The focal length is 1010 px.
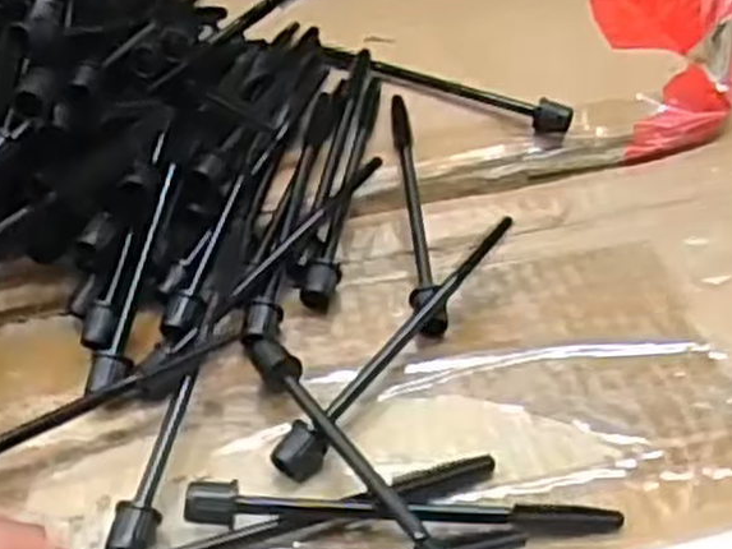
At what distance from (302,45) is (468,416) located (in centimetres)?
15.8

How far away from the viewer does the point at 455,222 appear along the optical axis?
0.323 meters

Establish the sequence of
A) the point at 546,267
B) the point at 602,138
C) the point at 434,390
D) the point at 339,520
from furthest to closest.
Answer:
1. the point at 602,138
2. the point at 546,267
3. the point at 434,390
4. the point at 339,520

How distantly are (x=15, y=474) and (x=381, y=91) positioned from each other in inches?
6.86

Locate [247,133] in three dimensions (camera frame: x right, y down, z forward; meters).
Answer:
(-0.037, -0.044, 0.317)

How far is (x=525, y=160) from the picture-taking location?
33.5 centimetres

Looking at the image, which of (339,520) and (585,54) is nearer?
(339,520)

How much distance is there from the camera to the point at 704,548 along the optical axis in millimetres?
225

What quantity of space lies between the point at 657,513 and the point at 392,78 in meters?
0.180

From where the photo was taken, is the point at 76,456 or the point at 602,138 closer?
the point at 76,456

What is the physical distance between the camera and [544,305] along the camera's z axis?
0.961 ft

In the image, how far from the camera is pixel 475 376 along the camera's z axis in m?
0.274

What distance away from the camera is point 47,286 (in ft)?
0.997

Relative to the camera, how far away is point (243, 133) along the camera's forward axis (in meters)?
0.316

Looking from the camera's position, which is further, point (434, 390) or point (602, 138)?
point (602, 138)

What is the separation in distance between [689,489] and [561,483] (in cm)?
3.1

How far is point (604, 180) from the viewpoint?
0.341 meters

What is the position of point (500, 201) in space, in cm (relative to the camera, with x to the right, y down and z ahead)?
(4.4, -2.4, 33.3)

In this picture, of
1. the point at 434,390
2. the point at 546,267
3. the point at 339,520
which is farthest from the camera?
the point at 546,267

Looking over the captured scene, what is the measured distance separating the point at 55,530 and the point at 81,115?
11.6 cm

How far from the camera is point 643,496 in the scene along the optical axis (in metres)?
0.242

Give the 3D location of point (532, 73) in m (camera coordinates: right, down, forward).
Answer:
(0.060, -0.073, 0.364)
